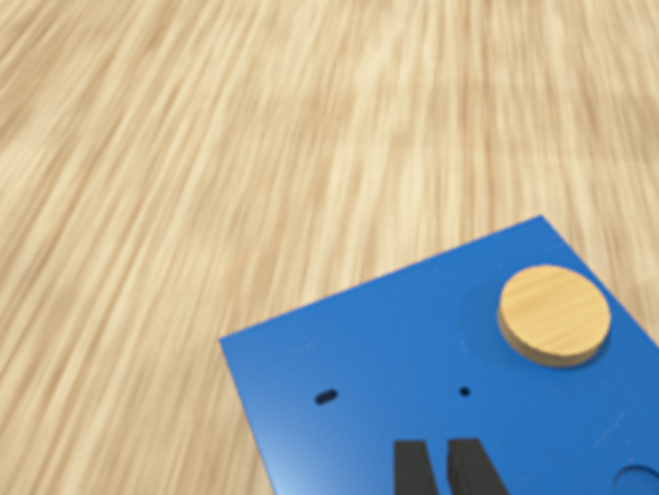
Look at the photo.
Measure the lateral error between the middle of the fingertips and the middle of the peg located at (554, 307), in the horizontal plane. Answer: 8.7cm
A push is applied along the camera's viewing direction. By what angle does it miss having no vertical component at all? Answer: 50°
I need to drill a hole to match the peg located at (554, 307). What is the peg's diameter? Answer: 4.0cm
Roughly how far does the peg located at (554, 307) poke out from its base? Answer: 0.9cm
